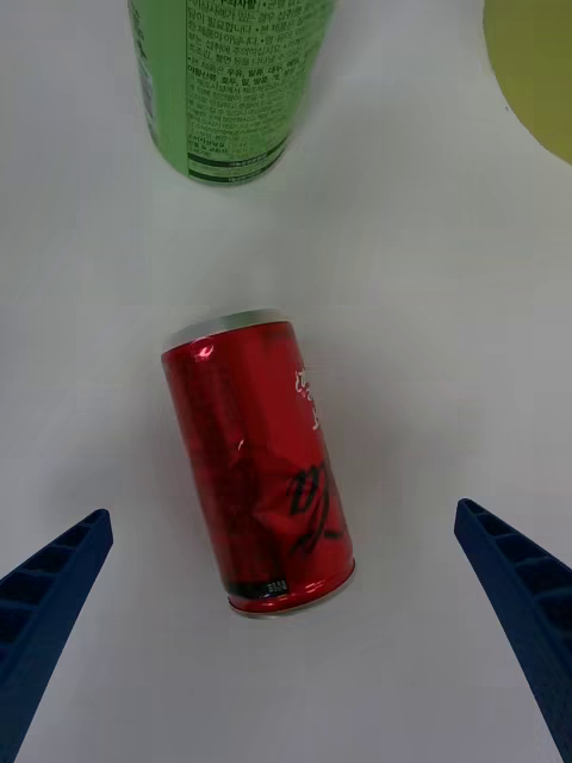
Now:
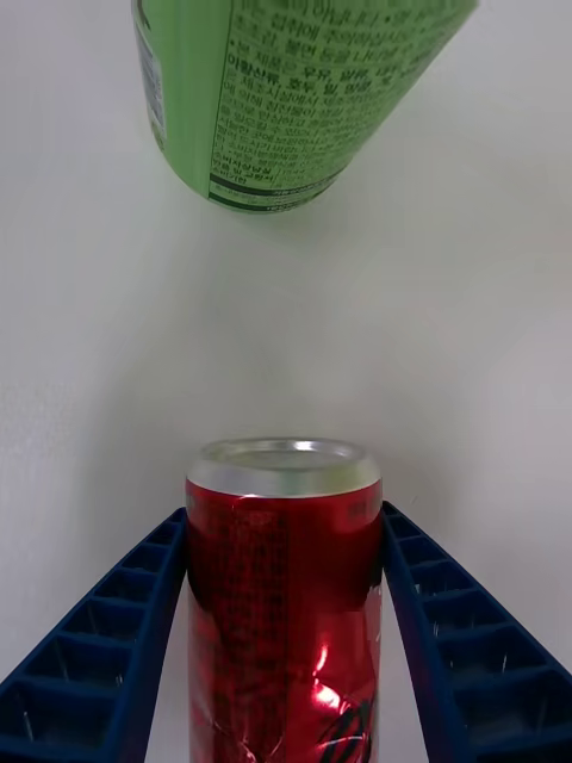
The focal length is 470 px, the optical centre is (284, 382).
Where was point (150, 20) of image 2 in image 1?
[146, 53]
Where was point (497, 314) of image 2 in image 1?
[405, 253]
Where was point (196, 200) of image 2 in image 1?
[180, 179]
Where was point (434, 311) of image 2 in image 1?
[357, 252]
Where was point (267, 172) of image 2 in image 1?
[222, 145]
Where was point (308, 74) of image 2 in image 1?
[230, 73]
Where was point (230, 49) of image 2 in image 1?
[188, 62]
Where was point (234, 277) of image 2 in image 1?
[209, 230]
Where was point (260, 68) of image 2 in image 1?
[205, 71]
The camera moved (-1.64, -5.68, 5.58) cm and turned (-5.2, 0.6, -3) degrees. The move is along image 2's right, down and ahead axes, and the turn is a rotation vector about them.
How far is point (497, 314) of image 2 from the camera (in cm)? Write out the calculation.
Same point in image 1: (405, 253)
Lens distortion: small
With the camera's turn undone = (405, 253) rotated by (5.2, -0.6, 3) degrees = (411, 213)
Parallax in y = 213 − 314 = -101 px
Pixels from centre = 213 − 382 = -169 px
Depth = (focal length × move down − pixels from centre × move ahead) ÷ parallax = (470 × (-5.68) − (-169) × 5.58) ÷ (-101) = (-2669.6 − (-943.02)) ÷ (-101) = -1726.58 ÷ (-101) = 17.1 cm
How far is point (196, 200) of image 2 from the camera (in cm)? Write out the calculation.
Same point in image 1: (180, 179)
Lens distortion: small
With the camera's turn undone = (180, 179) rotated by (5.2, -0.6, 3) degrees = (182, 120)
Parallax in y = 120 − 200 = -80 px
Pixels from centre = 120 − 382 = -262 px
Depth = (focal length × move down − pixels from centre × move ahead) ÷ parallax = (470 × (-5.68) − (-262) × 5.58) ÷ (-80) = (-2669.6 − (-1461.96)) ÷ (-80) = -1207.64 ÷ (-80) = 15.1 cm
